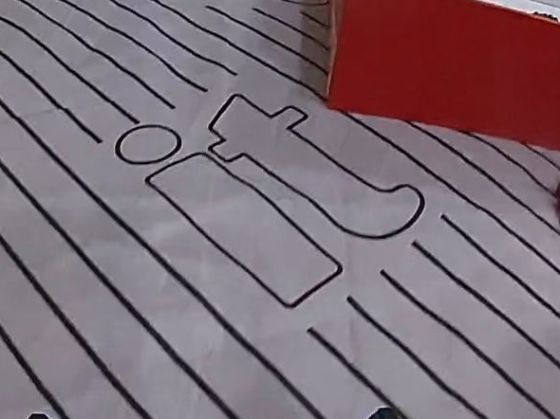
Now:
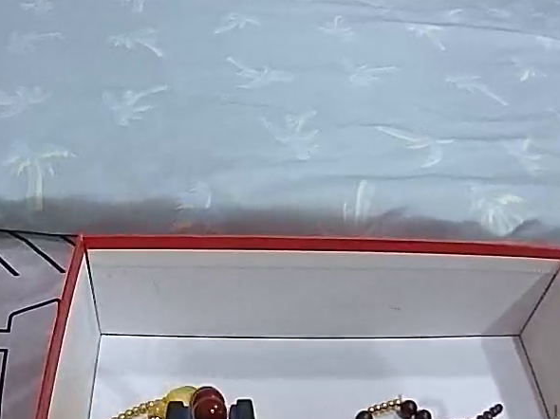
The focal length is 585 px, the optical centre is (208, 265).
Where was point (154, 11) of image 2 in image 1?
out of view
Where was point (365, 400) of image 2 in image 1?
hidden
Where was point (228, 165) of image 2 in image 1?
out of view
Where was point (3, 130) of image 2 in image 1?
out of view
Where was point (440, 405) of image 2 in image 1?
out of view
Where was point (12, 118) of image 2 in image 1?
out of view
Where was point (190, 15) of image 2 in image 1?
out of view
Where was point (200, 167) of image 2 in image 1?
out of view
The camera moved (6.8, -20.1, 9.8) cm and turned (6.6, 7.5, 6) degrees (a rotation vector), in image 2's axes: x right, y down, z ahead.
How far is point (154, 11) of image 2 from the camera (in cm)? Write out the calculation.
Match in image 1: out of view, so can't triangulate
Estimated depth ≈ 46.2 cm
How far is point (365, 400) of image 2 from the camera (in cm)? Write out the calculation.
Match in image 1: hidden, so can't triangulate
Estimated depth ≈ 25.5 cm
